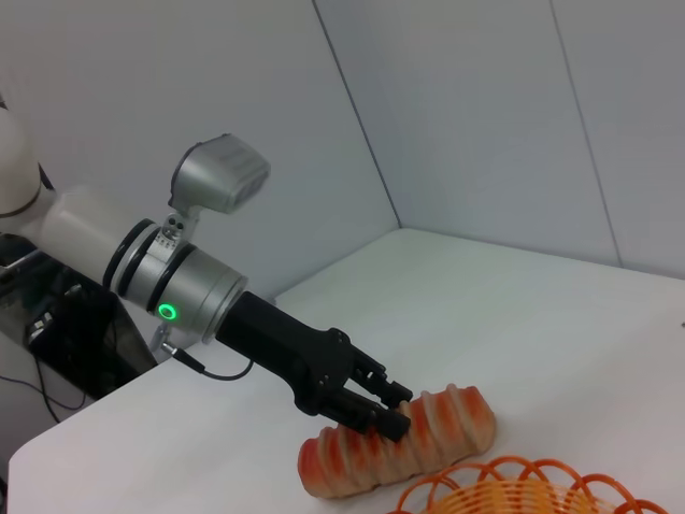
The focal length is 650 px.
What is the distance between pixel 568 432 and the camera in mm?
449

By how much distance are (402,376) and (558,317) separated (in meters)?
0.15

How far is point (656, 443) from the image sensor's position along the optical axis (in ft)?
1.34

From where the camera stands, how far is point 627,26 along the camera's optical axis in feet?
1.62

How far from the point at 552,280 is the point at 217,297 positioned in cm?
37.3

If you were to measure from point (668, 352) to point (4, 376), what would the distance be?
5.584ft

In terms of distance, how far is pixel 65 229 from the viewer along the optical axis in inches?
16.34

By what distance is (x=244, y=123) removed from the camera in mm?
886

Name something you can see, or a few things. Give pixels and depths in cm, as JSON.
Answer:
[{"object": "bread", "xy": [455, 416], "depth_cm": 45.6}]

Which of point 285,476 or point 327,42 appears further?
point 327,42

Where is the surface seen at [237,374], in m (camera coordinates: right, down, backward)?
(-0.123, 0.137, -0.761)

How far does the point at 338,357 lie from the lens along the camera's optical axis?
445 millimetres

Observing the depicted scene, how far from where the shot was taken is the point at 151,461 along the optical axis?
2.146 ft

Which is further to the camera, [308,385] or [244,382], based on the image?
[244,382]

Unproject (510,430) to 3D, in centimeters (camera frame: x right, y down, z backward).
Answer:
(12.2, 12.6, -47.5)

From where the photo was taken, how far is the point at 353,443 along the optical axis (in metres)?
0.47

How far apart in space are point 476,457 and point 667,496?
0.12m

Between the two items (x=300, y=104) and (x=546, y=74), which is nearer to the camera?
(x=546, y=74)
